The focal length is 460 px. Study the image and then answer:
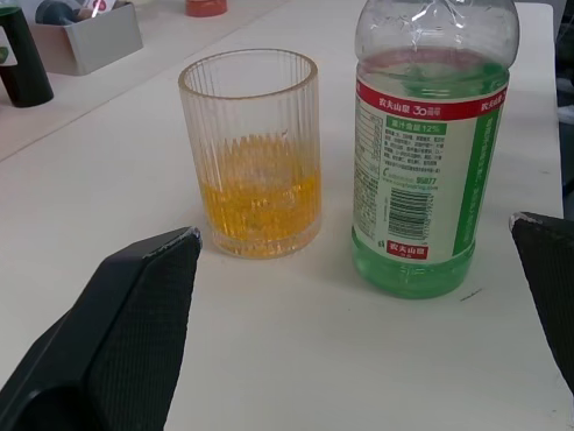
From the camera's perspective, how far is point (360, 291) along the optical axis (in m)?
0.221

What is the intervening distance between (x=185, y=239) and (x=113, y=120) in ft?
1.144

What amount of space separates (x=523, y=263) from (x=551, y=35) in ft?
1.711

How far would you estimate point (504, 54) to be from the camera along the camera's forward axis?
159 mm

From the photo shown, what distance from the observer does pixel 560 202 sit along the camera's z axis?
25.9 centimetres

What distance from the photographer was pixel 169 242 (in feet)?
0.286

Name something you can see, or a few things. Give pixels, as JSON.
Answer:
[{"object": "ribbed glass", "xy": [250, 153]}]

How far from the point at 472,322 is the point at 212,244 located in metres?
0.142

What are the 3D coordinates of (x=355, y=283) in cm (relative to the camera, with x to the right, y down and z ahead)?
(3.4, 3.3, 22.6)

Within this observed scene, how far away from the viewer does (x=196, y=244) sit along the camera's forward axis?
0.323ft

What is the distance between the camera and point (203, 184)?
0.795 feet

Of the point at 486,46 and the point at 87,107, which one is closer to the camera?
the point at 486,46

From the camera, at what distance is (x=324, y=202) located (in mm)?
285

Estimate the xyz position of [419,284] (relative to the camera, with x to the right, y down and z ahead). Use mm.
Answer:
(60, 32, 208)

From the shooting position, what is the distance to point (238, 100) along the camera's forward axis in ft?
0.655

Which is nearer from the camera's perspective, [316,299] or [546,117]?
[316,299]

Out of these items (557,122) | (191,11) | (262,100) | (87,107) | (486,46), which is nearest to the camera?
(486,46)

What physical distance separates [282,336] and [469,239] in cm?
9.4
